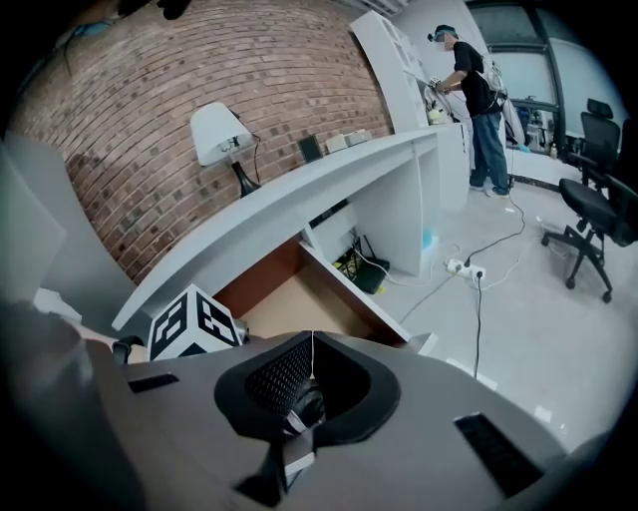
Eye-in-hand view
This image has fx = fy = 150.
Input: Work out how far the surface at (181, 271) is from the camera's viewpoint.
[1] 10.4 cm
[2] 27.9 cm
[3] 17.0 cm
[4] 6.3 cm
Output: [3] 17.0 cm
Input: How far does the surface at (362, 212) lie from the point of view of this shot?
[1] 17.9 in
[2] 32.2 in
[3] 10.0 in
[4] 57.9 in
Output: [2] 32.2 in
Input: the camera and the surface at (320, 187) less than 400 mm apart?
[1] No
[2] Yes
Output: [2] Yes
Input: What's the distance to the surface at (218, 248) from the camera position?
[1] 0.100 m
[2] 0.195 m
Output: [2] 0.195 m
